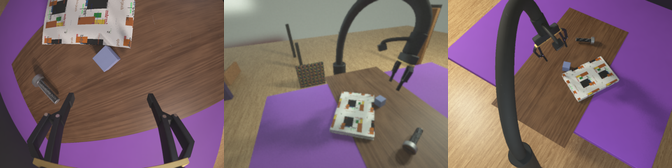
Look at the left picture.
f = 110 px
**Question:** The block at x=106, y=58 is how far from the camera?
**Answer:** The block at x=106, y=58 sits about 18.7 centimeters away.

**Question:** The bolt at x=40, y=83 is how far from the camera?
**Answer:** The bolt at x=40, y=83 sits about 25.3 centimeters away.

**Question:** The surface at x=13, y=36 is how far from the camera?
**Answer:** The surface at x=13, y=36 sits about 27.9 centimeters away.

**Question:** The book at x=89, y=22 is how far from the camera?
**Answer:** The book at x=89, y=22 sits about 19.2 centimeters away.

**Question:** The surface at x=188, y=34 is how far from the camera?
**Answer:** The surface at x=188, y=34 sits about 16.7 centimeters away.

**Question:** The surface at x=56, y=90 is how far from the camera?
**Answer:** The surface at x=56, y=90 sits about 27.5 centimeters away.

